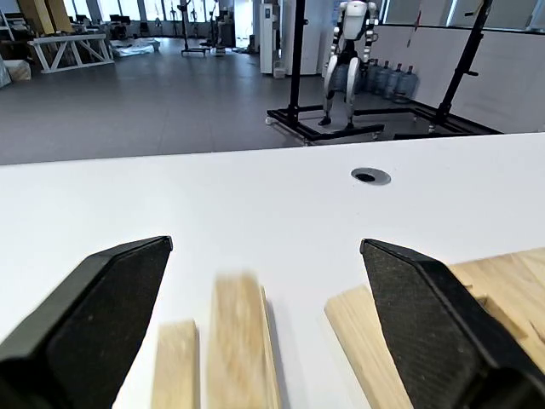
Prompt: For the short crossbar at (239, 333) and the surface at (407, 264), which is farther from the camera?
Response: the short crossbar at (239, 333)

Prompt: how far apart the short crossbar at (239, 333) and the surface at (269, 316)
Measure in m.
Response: ~0.03 meters

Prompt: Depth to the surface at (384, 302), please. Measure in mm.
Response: ~81 millimeters

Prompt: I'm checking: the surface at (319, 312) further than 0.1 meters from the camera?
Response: yes

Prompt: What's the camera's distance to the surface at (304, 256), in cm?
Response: ~27 centimeters

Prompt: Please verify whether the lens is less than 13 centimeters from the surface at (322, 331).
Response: no

